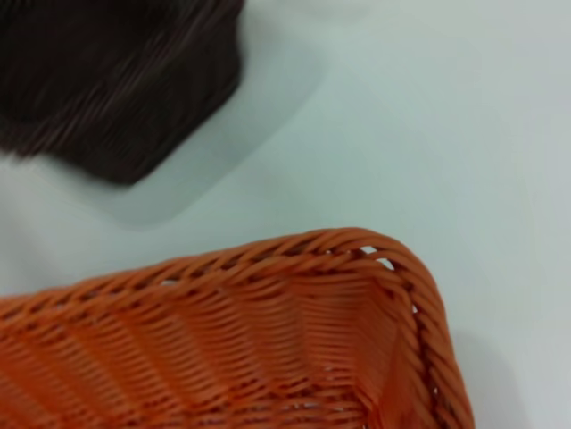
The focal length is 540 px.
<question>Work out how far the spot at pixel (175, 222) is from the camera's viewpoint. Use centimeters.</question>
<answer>around 37.5cm</answer>
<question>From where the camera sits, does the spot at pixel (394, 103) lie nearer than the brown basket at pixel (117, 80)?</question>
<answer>no</answer>
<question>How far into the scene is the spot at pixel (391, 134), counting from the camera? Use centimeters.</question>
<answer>around 37.7cm</answer>
